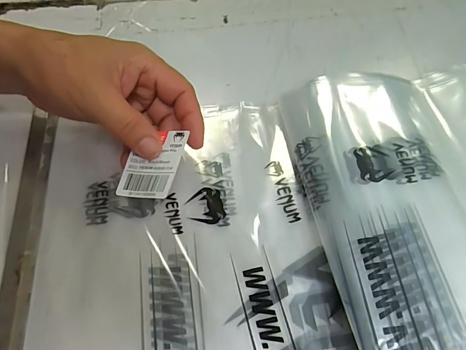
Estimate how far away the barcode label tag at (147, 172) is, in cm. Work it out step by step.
Opposite edges: (116, 194), (189, 131)
Real size: about 7.1 cm
Apparent size = sqrt((189 - 116)^2 + (194 - 131)^2) = 96 px
Focal length: about 360 px
Depth = focal length * real size / apparent size = 360 * 7.1 / 96 = 26.6 cm
